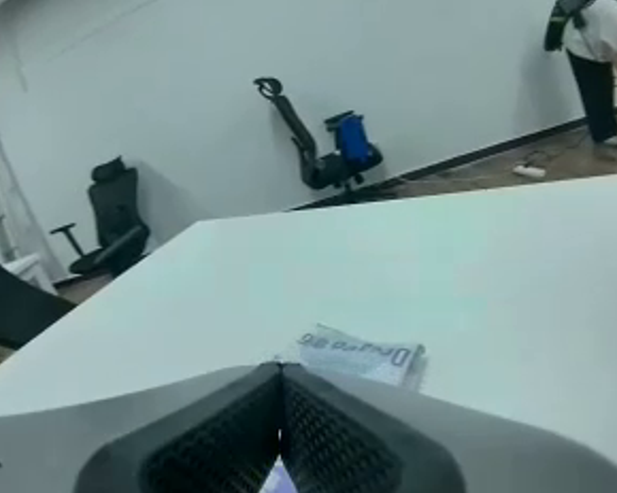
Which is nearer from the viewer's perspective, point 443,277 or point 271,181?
point 443,277

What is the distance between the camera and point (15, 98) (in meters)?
2.059

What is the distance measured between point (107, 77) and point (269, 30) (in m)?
1.381

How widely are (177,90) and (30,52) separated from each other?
151.5 cm

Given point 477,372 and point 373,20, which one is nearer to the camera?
point 477,372

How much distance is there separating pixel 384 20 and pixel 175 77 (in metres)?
1.685

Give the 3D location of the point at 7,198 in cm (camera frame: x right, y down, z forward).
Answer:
(-283.4, -37.3, 227.7)

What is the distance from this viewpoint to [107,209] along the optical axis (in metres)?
2.121

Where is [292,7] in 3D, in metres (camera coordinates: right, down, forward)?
(-0.096, -1.770, 1.986)

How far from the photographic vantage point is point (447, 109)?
2.370 metres

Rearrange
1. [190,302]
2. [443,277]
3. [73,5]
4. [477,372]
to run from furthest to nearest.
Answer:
[73,5], [190,302], [443,277], [477,372]

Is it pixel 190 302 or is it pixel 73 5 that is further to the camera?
pixel 73 5

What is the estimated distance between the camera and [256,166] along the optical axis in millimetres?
2473

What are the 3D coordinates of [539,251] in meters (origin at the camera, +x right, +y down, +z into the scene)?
(0.219, 0.010, 0.272)

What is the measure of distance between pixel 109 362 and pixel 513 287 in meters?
0.420

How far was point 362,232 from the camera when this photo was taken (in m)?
0.424

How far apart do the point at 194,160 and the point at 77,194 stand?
1.198 m

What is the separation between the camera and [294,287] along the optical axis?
364 millimetres

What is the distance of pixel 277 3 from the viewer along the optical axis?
6.442 feet

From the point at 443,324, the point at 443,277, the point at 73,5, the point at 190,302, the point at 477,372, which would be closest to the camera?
the point at 477,372

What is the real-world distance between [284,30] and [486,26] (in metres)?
1.657

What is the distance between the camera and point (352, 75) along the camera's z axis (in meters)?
2.228

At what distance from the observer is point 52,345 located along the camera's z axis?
0.389m
